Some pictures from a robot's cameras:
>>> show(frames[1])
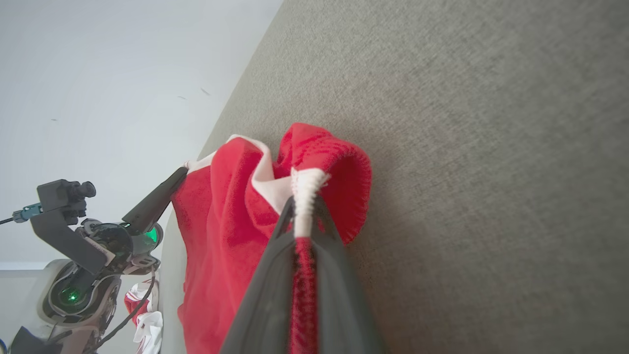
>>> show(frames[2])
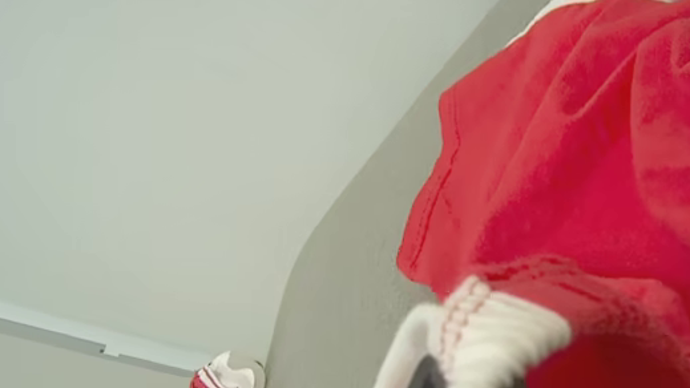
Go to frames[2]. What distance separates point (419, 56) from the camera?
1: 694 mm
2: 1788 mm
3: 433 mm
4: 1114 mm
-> 1
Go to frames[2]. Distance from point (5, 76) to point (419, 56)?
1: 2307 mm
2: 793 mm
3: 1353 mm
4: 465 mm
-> 4
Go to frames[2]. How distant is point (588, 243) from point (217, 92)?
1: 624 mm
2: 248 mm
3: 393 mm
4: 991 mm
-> 1
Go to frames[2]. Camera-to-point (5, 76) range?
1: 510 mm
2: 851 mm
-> 2
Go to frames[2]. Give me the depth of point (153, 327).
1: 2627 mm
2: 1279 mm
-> 2
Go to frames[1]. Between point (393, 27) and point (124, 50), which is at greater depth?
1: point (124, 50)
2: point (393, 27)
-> 1
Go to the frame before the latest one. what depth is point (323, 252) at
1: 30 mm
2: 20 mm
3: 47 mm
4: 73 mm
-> 4
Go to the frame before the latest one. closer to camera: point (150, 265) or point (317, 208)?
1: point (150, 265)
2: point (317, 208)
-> 2
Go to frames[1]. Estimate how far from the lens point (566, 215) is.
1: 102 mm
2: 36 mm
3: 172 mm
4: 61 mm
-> 4
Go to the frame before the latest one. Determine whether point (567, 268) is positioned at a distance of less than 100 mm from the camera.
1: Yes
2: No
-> 1
